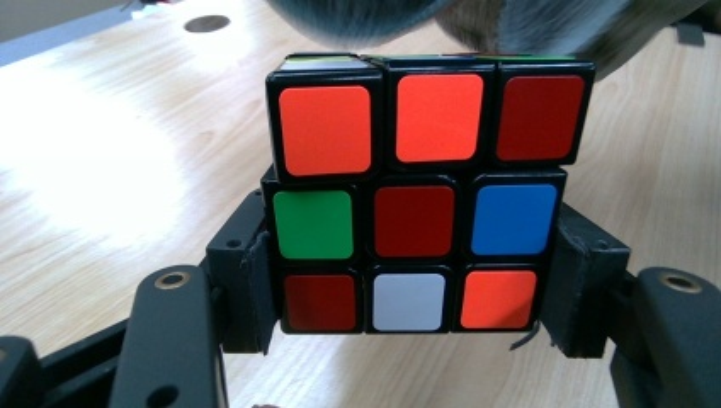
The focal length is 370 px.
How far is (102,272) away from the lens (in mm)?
187

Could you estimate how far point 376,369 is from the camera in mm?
153

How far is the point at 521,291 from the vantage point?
8.3 centimetres

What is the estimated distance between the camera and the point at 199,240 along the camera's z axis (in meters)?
0.199

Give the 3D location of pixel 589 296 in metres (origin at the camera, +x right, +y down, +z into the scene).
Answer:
(0.045, 0.018, 0.071)

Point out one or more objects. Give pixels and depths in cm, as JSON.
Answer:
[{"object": "puzzle cube", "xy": [420, 199], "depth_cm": 7.6}]

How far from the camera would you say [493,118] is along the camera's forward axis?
7.0 cm

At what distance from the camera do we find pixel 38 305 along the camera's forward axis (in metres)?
0.175

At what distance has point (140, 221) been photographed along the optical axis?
210mm

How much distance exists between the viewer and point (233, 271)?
7.2cm

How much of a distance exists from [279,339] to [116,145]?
19.4 cm

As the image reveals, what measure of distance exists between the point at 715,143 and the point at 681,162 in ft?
0.126

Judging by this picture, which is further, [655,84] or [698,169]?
[655,84]

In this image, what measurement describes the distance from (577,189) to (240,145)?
21.9cm

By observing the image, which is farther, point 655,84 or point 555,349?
point 655,84

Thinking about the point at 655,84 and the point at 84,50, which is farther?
the point at 84,50

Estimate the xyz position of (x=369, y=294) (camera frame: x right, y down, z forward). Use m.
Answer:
(0.002, 0.021, 0.085)
